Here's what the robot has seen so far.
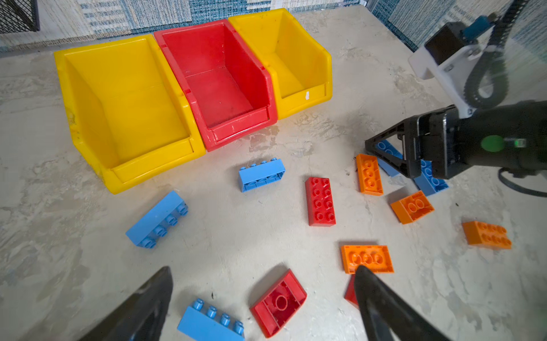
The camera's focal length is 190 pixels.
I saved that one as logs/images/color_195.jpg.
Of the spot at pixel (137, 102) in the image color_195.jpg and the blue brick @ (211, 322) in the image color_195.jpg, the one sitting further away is the spot at pixel (137, 102) in the image color_195.jpg.
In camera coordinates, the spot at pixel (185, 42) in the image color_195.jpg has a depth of three hundred one millimetres.
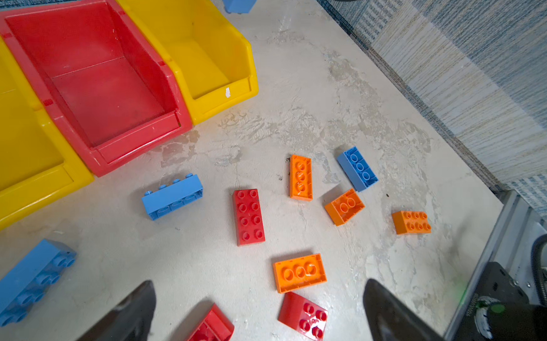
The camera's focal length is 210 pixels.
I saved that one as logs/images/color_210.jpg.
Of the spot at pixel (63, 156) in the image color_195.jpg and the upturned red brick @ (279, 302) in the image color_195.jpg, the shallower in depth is the upturned red brick @ (279, 302) in the image color_195.jpg.
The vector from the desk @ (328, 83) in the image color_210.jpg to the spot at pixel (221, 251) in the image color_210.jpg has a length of three hundred fifty-six millimetres.
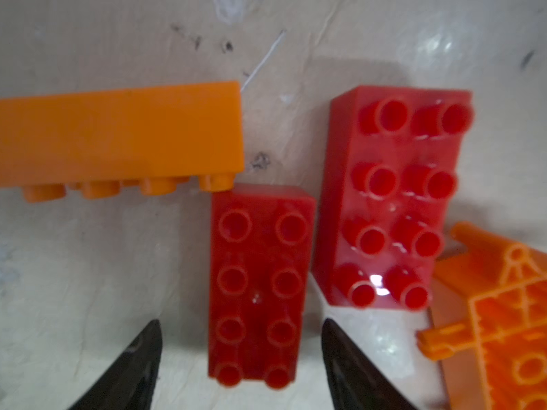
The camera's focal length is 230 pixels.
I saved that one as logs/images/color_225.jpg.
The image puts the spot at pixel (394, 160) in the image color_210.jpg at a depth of four hundred six millimetres.
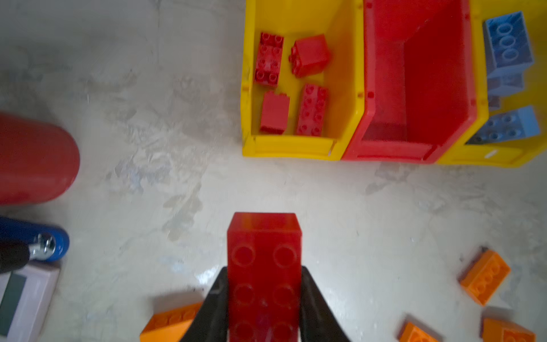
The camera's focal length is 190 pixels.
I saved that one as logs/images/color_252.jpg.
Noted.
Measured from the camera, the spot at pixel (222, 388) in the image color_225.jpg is one hundred five millimetres away.
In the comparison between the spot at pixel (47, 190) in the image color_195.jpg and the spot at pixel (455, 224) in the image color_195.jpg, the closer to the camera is the spot at pixel (47, 190) in the image color_195.jpg.
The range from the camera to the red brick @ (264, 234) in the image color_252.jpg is eighty millimetres.
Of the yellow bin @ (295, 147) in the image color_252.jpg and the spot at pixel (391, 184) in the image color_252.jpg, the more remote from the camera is the spot at pixel (391, 184) in the image color_252.jpg.
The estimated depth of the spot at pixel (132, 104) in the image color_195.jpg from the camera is three hundred nine millimetres.
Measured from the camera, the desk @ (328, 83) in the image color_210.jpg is four hundred thirty-one millimetres away.
